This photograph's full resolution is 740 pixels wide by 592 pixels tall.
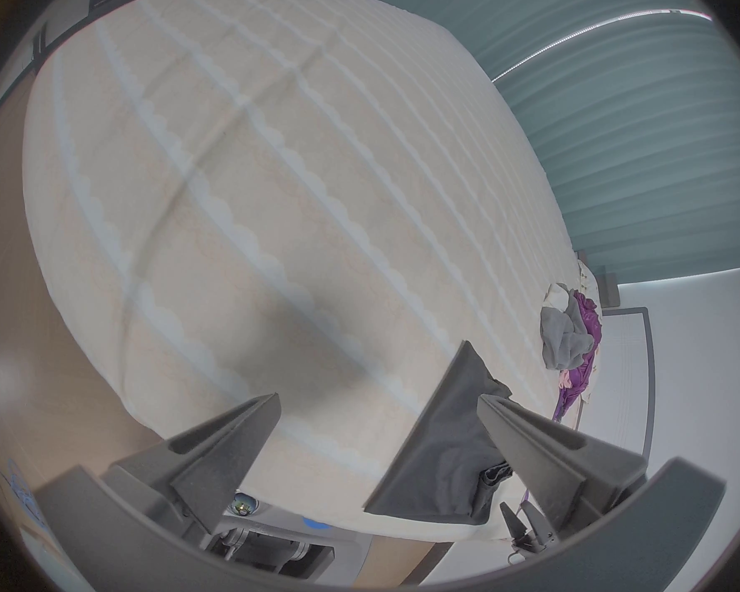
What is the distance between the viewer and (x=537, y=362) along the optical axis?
40.3cm

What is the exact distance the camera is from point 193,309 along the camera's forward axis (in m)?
0.117

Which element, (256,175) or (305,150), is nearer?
(256,175)

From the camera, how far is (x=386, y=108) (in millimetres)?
230

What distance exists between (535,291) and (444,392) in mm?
390

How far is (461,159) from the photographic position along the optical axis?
30.9 centimetres

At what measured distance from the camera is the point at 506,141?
0.494m

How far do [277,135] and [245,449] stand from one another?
0.221 meters

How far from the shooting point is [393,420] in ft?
0.616

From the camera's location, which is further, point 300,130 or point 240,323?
point 300,130

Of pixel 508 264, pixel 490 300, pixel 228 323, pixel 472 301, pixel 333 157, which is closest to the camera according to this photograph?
pixel 228 323

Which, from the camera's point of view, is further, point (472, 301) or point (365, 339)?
point (472, 301)

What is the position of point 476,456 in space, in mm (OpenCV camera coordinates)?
(145, 223, 234)

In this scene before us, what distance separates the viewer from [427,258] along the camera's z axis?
0.234 metres

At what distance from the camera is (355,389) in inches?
6.76

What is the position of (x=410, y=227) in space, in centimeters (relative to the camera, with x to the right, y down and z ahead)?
(4.3, -7.4, 22.5)

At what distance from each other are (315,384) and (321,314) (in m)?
0.053

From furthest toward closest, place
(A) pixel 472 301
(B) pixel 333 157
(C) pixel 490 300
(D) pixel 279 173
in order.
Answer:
(C) pixel 490 300 > (A) pixel 472 301 > (B) pixel 333 157 > (D) pixel 279 173

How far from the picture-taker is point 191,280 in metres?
0.117

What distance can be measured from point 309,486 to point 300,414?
6.9cm

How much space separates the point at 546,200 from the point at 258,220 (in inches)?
39.91

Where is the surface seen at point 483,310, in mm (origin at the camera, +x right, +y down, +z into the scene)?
(164, 21, 288)

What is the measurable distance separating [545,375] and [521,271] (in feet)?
0.982
